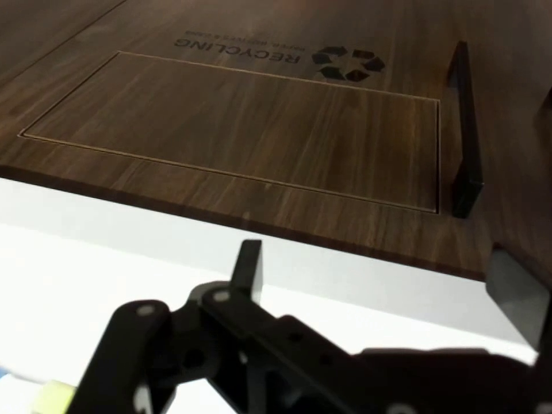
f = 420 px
Along the viewing direction, how far away is the spot at pixel x=304, y=131?
(A) 70.0 centimetres
(B) 137.2 centimetres
(C) 35.7 centimetres
(C) 35.7 centimetres
Depth to the spot at pixel x=345, y=393, please.
(A) 3.8 centimetres
(B) 7.3 centimetres
(C) 2.0 centimetres
(B) 7.3 centimetres
How far from the spot at pixel x=419, y=186 is the spot at pixel x=372, y=167?
(A) 3.8 centimetres
(B) 17.4 centimetres
(C) 1.8 centimetres
(D) 8.2 centimetres
(A) 3.8 centimetres
The spot at pixel x=372, y=167 or the spot at pixel x=481, y=279, which one's closer?
(A) the spot at pixel x=372, y=167
(B) the spot at pixel x=481, y=279
(B) the spot at pixel x=481, y=279
What's the camera depth reading for the spot at pixel x=74, y=79?
(A) 41.2 centimetres
(B) 77.2 centimetres
(C) 271.2 centimetres
(D) 144.7 centimetres
(A) 41.2 centimetres
What's the depth to the spot at pixel x=419, y=186?
(A) 31.1 centimetres
(B) 44.4 centimetres
(A) 31.1 centimetres
From the camera, how far is the spot at pixel x=81, y=20?
(A) 27.1 centimetres
(B) 50.4 centimetres
(B) 50.4 centimetres
For the log: distance between the spot at pixel x=74, y=79 and the spot at pixel x=345, y=393?
(A) 22.4 centimetres
(B) 80.4 centimetres
(C) 152.1 centimetres
(D) 42.5 centimetres
(D) 42.5 centimetres
